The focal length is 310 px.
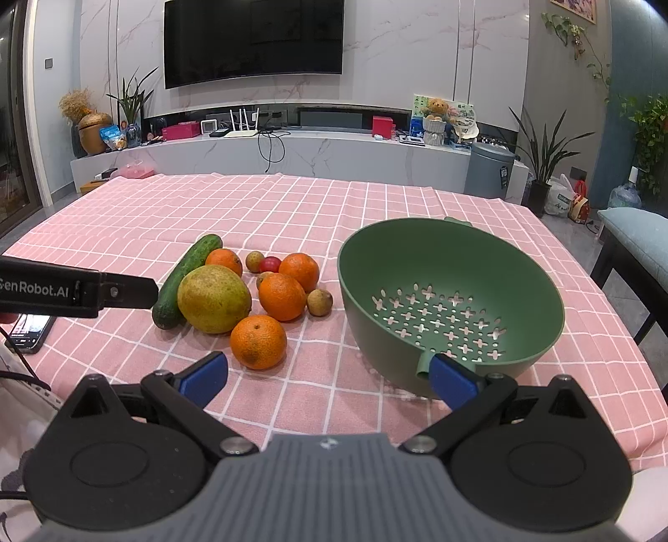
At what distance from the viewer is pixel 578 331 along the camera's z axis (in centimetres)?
28.2

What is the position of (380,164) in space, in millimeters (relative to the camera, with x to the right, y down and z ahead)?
(280, -653, 1656)

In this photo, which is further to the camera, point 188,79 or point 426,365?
point 188,79

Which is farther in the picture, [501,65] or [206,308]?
[501,65]

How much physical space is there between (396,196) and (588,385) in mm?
477

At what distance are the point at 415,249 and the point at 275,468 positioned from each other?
0.298 metres

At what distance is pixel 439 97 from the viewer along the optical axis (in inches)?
62.46

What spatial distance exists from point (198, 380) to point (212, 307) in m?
0.153

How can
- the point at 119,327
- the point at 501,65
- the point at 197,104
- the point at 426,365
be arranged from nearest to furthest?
the point at 426,365 < the point at 119,327 < the point at 501,65 < the point at 197,104

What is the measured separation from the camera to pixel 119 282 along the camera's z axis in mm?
141

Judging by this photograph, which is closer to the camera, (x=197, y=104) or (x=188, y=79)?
(x=188, y=79)

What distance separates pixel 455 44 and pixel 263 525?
2100 millimetres

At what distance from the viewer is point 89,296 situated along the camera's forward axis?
10.5cm

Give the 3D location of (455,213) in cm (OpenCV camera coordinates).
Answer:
(23.1, -12.4, 53.7)

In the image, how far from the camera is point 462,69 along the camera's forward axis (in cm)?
144.2

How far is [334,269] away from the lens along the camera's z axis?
368 millimetres

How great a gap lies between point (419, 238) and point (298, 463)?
29.5 cm

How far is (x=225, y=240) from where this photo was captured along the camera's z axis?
0.421 m

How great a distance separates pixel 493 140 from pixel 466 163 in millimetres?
363

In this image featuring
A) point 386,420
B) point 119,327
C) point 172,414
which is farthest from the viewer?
point 119,327

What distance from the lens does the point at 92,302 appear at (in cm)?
10.7

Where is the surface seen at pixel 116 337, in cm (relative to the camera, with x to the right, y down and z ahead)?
(-22.0, 5.8, 26.2)

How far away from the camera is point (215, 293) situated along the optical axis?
245 millimetres
